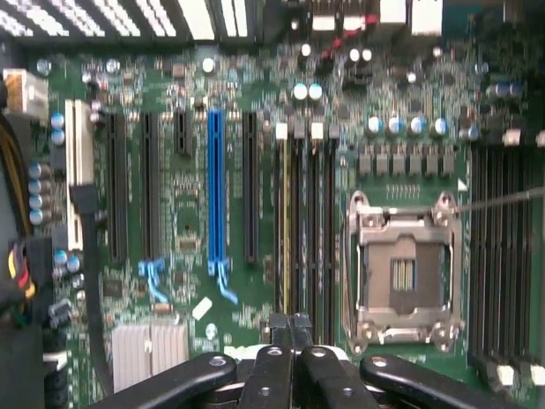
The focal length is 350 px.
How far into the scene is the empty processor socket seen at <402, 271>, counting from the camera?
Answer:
approx. 21.7 centimeters
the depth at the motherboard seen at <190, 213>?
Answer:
approx. 21.5 centimeters
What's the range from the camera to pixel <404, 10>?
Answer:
approx. 19.0 centimeters
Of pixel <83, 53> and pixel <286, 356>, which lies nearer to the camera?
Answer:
pixel <286, 356>
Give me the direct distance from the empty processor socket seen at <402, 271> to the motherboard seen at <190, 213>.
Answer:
approx. 13.7 centimeters
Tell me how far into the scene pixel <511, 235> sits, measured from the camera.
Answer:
approx. 22.0 centimeters
